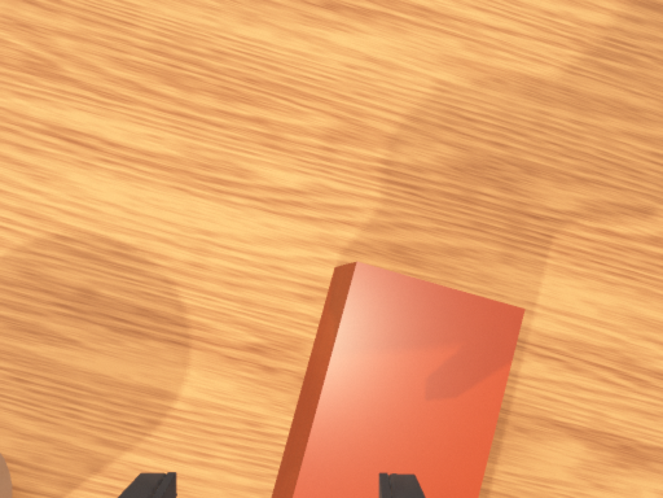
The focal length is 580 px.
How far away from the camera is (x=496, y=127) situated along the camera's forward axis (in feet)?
0.88

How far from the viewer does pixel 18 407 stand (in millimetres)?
244

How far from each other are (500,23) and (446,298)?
15.4cm

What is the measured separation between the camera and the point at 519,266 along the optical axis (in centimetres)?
26.5

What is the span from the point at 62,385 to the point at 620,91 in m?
0.28

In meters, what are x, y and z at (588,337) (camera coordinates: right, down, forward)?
(0.117, 0.040, 0.266)

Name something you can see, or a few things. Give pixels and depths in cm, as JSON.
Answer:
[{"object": "block", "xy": [399, 388], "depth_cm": 18.0}]

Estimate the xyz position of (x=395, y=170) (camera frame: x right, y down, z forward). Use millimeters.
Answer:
(29, -35, 263)

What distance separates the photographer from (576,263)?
10.53 inches

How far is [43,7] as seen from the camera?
0.831 feet

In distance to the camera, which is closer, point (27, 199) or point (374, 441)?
point (374, 441)

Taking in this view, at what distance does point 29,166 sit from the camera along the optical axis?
24.9 centimetres

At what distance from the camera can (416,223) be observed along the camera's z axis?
10.32 inches

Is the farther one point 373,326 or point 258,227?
point 258,227

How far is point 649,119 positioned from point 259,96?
0.597 ft

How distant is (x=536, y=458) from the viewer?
0.857ft

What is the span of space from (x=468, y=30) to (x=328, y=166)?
0.299 ft

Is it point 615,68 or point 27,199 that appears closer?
point 27,199
